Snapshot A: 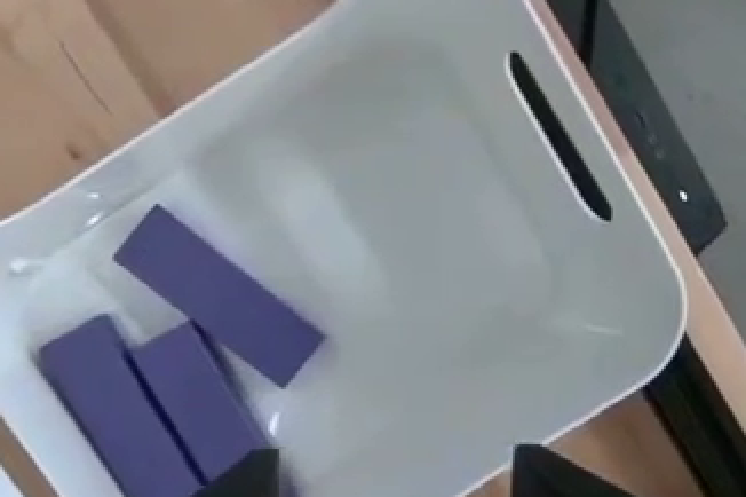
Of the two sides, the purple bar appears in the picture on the left.
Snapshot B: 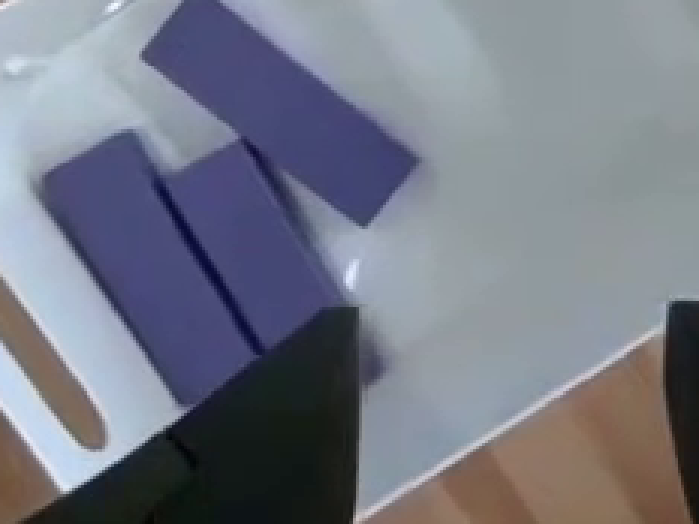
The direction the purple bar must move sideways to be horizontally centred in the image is right.
